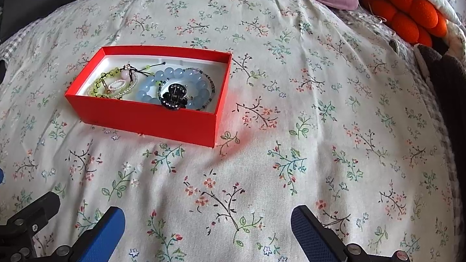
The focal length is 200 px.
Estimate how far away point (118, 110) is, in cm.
18.7
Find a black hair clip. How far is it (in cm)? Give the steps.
Position in the image: (174, 98)
Endpoints: (159, 97), (185, 96)
Span in pixels = √((185 − 159)² + (97 − 96)²) = 26 px
Actual span ≈ 2.3 cm
Distance = focal length × actual span / span in pixels = 200 × 2.3 / 26 = 17.7 cm
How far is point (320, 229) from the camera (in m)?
0.077
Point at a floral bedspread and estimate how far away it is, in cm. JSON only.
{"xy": [330, 123], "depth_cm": 22.5}
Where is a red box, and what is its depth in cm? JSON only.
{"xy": [194, 126], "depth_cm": 18.5}
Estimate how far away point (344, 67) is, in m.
0.274
